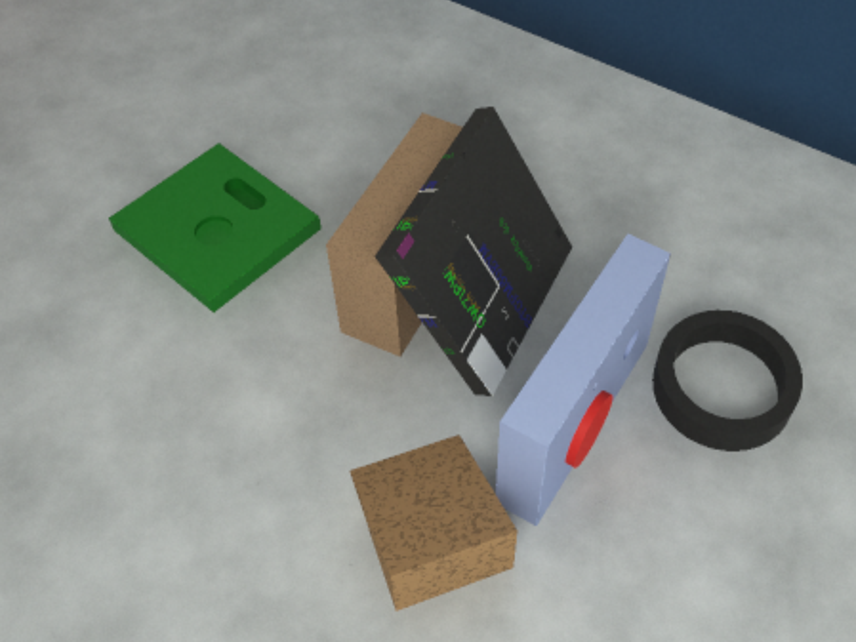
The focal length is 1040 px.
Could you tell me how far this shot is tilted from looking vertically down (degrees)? Approx. 34 deg
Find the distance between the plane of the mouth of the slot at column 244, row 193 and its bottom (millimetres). Approx. 12 millimeters
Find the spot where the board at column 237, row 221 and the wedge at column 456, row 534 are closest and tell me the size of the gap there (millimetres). Approx. 161 millimeters
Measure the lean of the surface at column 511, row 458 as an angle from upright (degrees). Approx. 0 deg
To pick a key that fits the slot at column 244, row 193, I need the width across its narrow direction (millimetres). Approx. 16 millimeters
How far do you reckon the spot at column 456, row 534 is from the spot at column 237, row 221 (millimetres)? Approx. 309 millimeters
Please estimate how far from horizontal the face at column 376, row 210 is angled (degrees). Approx. 0 deg
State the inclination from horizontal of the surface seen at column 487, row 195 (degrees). Approx. 59 deg
